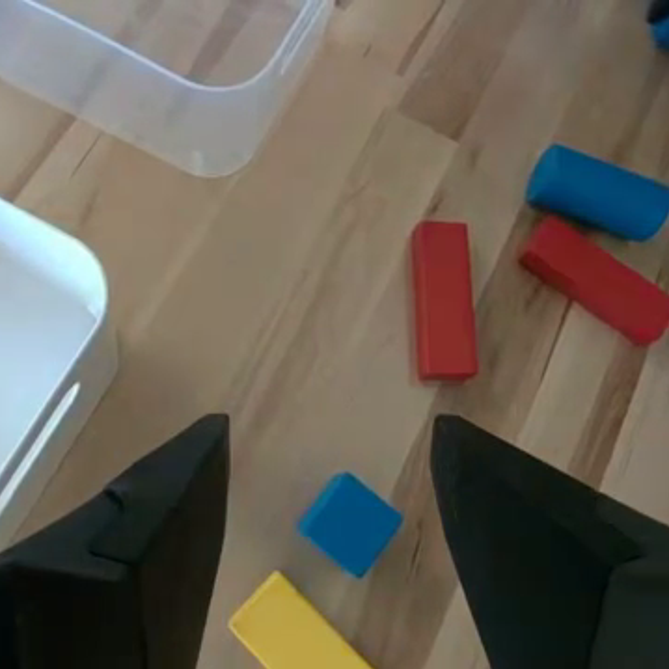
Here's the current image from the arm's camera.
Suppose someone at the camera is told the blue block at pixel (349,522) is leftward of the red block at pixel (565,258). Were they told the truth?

Yes

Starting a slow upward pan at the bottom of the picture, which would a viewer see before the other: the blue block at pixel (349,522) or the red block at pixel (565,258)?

The blue block

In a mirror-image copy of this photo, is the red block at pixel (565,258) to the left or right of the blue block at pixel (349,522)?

Left

